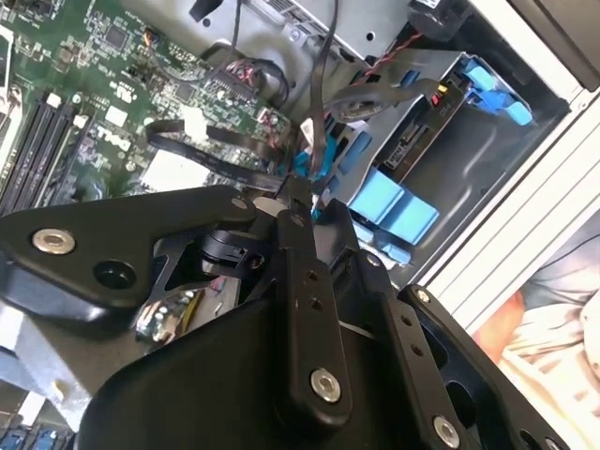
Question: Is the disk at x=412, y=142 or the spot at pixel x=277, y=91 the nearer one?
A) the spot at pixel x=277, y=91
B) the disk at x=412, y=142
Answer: B) the disk at x=412, y=142

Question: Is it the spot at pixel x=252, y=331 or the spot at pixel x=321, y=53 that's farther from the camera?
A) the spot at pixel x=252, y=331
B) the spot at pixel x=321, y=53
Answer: B) the spot at pixel x=321, y=53

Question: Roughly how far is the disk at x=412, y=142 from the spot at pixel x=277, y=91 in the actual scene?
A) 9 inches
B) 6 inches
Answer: B) 6 inches

